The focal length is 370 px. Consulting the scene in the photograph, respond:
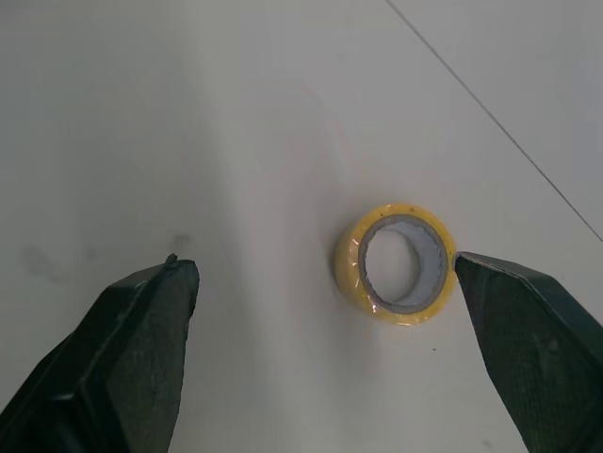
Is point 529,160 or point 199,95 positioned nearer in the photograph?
point 199,95

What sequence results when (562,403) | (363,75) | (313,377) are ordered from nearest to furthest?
(562,403)
(313,377)
(363,75)

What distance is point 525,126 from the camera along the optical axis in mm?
171

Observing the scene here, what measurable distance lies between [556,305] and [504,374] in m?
0.02

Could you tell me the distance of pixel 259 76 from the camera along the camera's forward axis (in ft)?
0.47

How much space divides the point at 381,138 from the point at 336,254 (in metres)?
0.05

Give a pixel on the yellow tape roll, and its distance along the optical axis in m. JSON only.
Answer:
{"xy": [396, 261], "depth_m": 0.142}

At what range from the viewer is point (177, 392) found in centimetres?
8.0

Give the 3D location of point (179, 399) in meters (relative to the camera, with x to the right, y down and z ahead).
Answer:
(-0.027, 0.037, 0.081)

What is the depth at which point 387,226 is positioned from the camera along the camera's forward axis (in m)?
0.14

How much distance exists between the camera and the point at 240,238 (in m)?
0.13

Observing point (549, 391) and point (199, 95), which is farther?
point (199, 95)

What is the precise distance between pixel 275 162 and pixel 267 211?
1.9 cm

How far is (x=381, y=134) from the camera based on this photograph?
0.15m

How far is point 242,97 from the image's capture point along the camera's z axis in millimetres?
141

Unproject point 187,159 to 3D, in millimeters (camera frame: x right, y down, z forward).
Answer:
(-40, -26, 132)

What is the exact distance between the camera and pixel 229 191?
5.25 inches

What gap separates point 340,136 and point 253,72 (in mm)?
42
